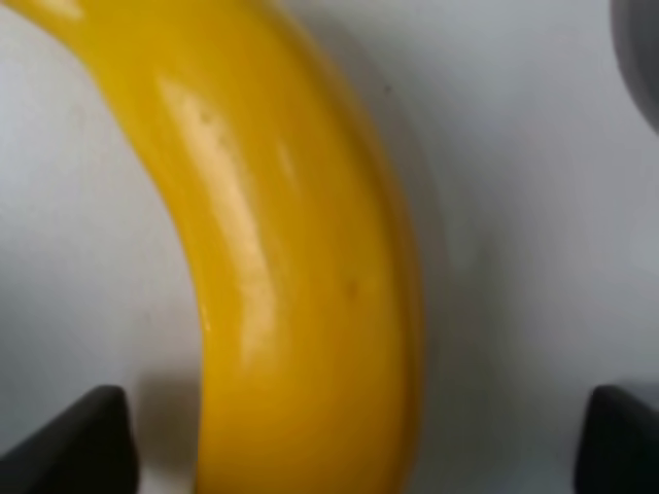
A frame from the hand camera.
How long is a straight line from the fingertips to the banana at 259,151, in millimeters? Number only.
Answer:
57
